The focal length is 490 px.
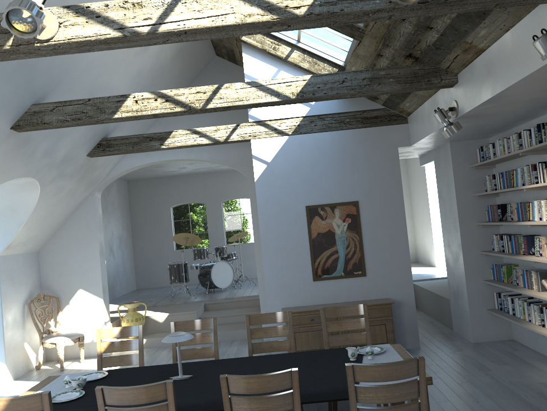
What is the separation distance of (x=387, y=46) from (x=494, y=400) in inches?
142

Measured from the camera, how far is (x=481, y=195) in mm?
6766

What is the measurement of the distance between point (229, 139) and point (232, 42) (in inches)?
58.0

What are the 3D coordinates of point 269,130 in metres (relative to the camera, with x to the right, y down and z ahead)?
(-0.05, -1.05, 6.97)

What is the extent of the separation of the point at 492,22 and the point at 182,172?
9843mm

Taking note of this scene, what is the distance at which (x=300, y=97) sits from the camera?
4981mm

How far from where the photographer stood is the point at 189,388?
3.60 meters

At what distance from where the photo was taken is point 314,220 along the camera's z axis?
6888mm

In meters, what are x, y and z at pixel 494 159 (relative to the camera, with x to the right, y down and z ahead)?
(2.70, -0.57, 6.06)

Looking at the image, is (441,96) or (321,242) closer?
(441,96)

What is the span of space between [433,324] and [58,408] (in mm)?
6275

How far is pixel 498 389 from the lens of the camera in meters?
5.01

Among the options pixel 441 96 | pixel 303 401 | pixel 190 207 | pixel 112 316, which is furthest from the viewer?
pixel 190 207

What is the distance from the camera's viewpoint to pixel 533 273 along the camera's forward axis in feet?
18.5

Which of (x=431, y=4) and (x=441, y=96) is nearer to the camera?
(x=431, y=4)

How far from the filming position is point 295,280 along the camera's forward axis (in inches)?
270

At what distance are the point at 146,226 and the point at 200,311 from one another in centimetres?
480

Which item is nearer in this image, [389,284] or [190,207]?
[389,284]

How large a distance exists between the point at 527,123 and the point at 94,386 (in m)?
5.35

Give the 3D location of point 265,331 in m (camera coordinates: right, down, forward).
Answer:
(-0.08, 1.25, 4.90)

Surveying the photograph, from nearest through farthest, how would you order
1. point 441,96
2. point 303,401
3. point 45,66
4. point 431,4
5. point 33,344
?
point 431,4, point 303,401, point 45,66, point 441,96, point 33,344

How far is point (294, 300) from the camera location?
6855 millimetres

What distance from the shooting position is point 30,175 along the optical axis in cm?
609
